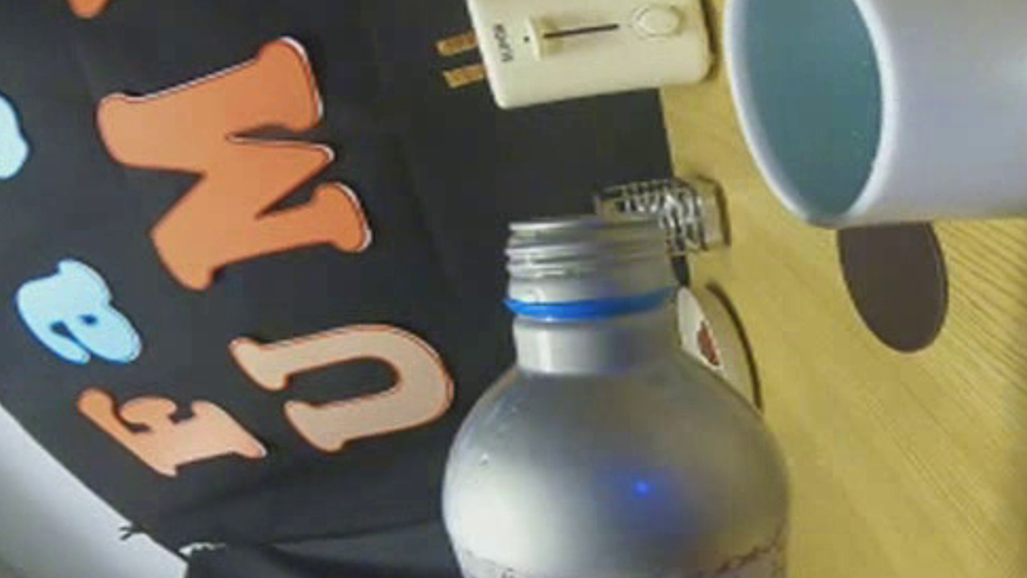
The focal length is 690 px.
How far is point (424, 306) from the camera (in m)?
1.00
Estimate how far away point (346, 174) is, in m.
0.81
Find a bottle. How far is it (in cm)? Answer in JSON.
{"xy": [610, 460], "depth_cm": 10.0}
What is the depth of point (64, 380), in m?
0.95
